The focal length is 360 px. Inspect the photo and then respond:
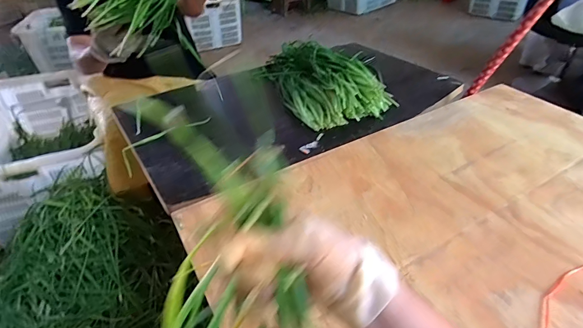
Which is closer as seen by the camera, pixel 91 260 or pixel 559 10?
pixel 91 260

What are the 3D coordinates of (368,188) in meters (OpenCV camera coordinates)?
(0.146, 0.046, 0.674)

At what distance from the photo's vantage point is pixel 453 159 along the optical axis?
2.459 ft

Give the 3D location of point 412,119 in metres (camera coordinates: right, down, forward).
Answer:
(0.291, -0.106, 0.853)

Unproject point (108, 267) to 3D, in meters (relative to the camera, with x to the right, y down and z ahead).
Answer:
(-0.495, 0.278, 0.961)

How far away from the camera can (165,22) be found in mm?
931

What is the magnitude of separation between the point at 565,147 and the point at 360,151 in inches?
17.56

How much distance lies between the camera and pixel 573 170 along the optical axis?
28.23 inches

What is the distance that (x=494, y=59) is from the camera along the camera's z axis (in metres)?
0.874

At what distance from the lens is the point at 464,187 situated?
0.664 metres

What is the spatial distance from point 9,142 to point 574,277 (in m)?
1.890

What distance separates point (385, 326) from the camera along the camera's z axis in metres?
0.264

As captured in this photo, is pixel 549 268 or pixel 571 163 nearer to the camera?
pixel 549 268

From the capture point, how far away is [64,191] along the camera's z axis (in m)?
1.061

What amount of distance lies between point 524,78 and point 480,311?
7.936 feet

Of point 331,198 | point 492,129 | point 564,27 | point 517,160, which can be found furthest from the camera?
point 564,27

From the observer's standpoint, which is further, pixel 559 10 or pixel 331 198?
pixel 559 10

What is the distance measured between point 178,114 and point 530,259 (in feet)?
2.697

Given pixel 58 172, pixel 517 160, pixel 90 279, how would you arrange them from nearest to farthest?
pixel 517 160, pixel 90 279, pixel 58 172

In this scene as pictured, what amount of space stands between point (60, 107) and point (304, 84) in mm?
1276

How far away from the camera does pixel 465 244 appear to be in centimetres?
57.3

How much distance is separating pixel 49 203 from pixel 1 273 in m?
0.237

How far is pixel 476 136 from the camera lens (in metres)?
0.826
